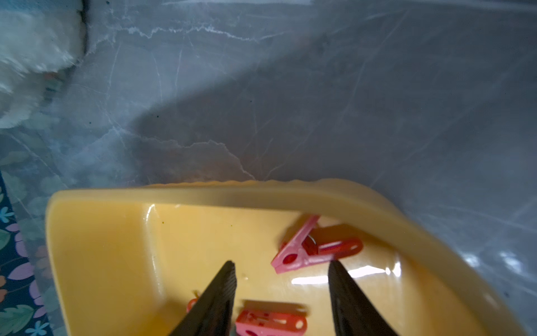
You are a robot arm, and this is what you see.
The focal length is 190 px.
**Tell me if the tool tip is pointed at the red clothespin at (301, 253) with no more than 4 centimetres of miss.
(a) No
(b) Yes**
b

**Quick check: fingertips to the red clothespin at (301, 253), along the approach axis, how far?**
1.7 centimetres

